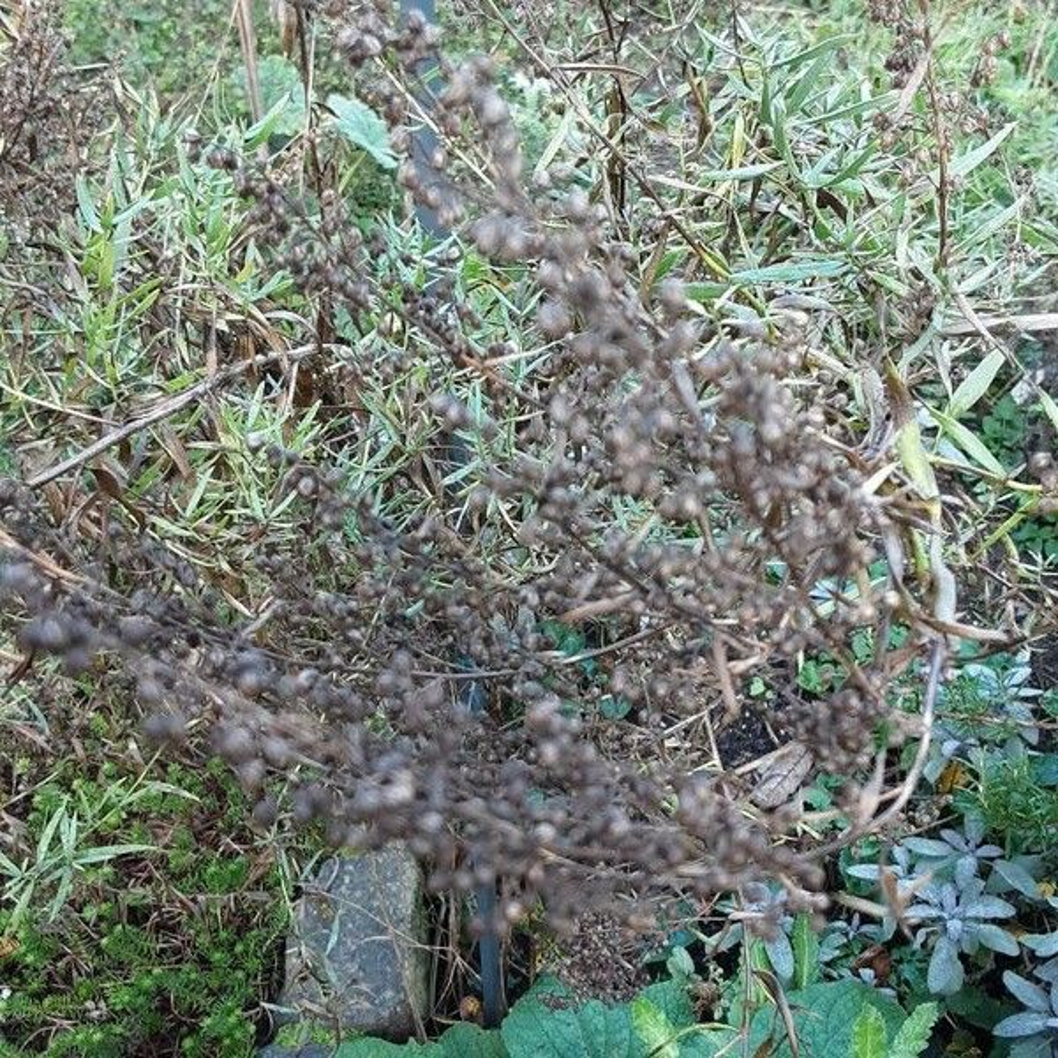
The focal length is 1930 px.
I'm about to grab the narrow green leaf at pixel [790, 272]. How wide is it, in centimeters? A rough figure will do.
1 centimeter
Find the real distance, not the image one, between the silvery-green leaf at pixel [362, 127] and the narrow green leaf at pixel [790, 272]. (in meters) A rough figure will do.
0.37 meters
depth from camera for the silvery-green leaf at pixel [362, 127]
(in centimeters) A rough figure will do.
137 centimeters
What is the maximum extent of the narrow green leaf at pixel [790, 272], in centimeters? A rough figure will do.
7 centimeters
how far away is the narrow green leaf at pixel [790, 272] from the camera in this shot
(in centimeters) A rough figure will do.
115 centimeters
